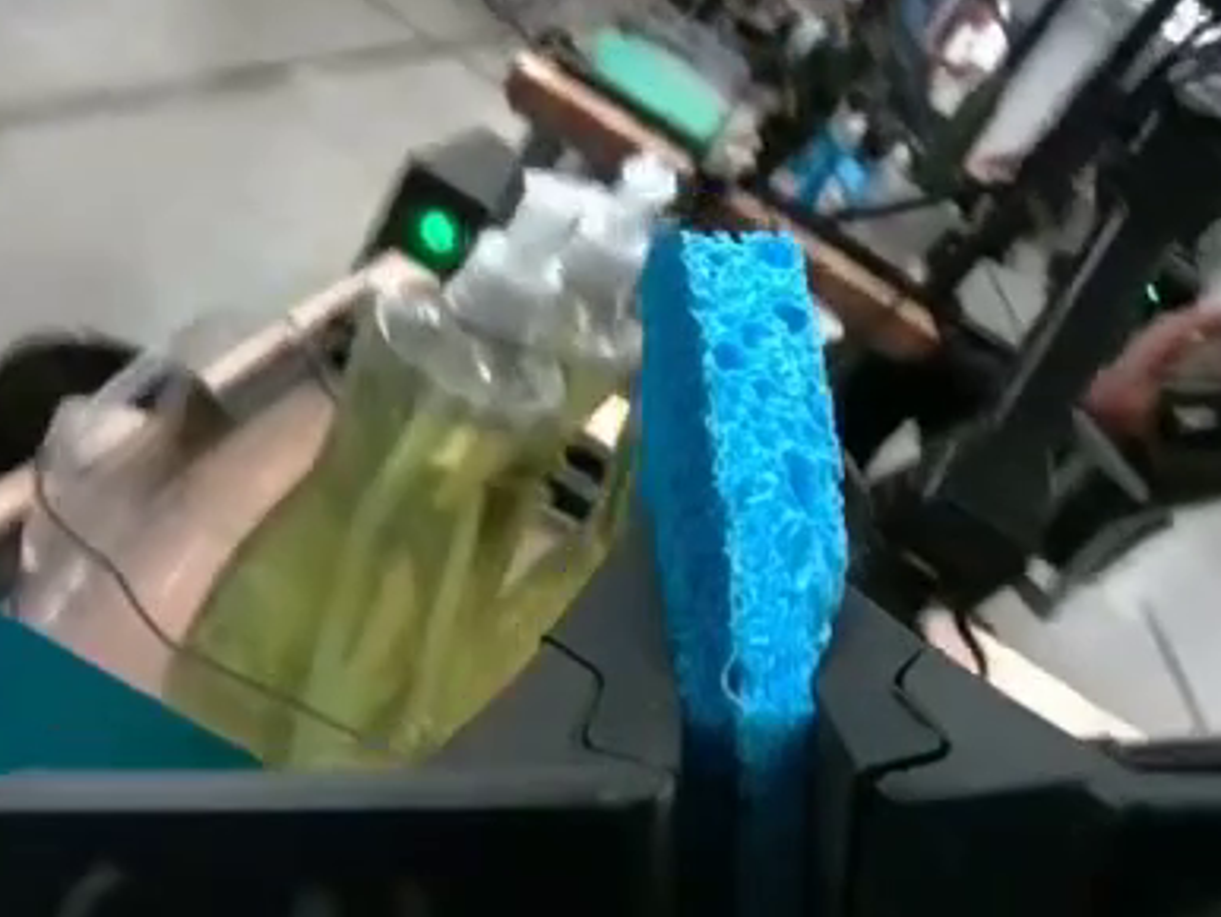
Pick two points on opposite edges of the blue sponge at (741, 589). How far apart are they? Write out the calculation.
Real span ≈ 1.4 cm
Opposite edges: (664, 595), (841, 583)
Span in pixels = sqrt((841 - 664)^2 + (595 - 583)^2) = 177 px
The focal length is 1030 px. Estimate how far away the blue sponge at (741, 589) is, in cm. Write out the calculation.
Depth = focal length * real span / span in pixels = 1030 * 1.4 / 177 = 8.1 cm
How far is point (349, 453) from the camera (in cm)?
30.8
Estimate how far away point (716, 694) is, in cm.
7.2
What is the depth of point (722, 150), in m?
1.67
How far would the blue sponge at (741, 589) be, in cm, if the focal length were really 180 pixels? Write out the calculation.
Depth = focal length * real span / span in pixels = 180 * 1.4 / 177 = 1.4 cm
